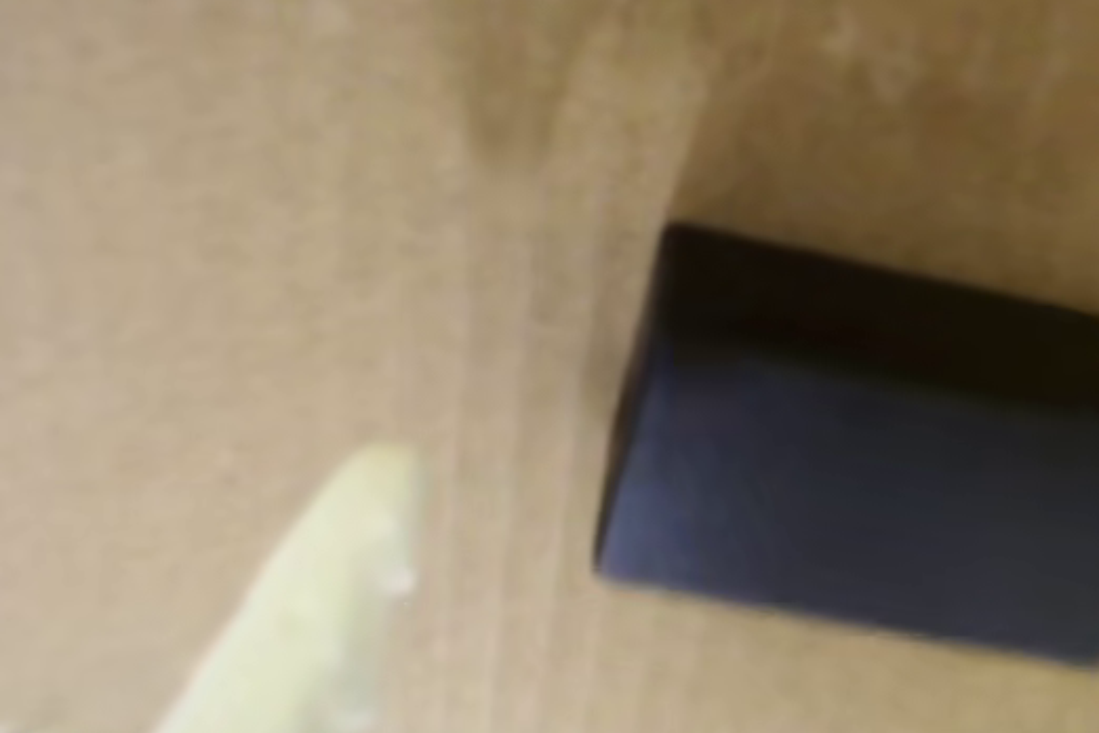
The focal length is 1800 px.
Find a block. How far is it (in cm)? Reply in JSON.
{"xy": [895, 468], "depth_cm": 10.4}
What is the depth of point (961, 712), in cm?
14.6
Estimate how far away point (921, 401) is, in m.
0.101
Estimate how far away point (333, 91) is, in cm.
10.8
